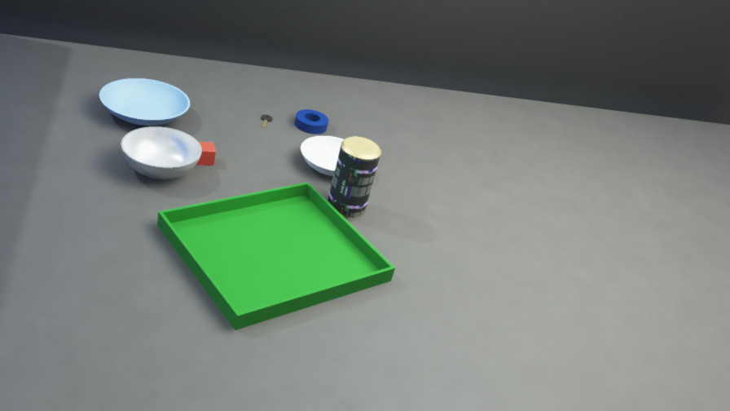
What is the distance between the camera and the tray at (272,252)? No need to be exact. The scene depth at the tray at (272,252) is 1134 millimetres.
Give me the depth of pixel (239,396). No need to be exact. From the lens, pixel (239,396) is about 898 millimetres away.
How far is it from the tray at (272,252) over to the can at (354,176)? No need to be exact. The direct distance between the tray at (272,252) and the can at (354,176) works out to 185 millimetres.
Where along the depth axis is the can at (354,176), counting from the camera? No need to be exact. In this image, the depth of the can at (354,176) is roughly 1213 millimetres.
